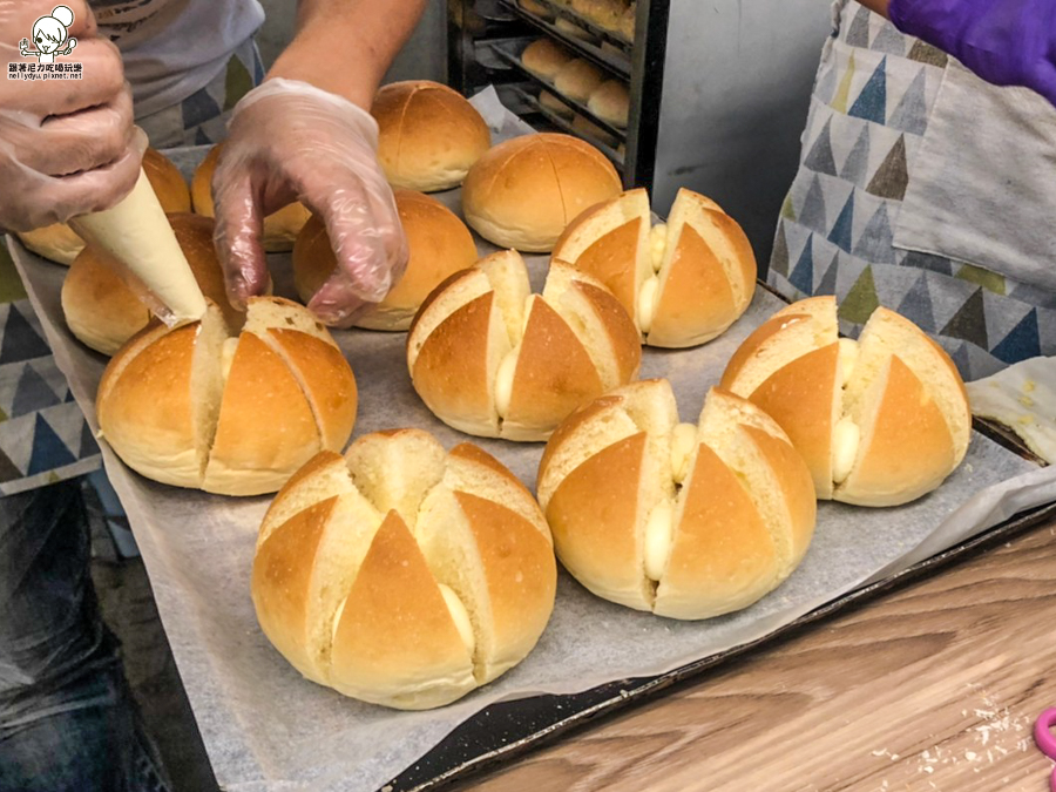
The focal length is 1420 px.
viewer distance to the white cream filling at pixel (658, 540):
61.3 centimetres
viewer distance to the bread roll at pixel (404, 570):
56.9 centimetres
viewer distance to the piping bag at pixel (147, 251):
63.9 centimetres
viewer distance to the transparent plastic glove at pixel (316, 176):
70.8 centimetres
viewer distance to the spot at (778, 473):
62.6 centimetres
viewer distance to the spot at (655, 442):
63.5 centimetres
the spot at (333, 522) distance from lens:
58.8 centimetres
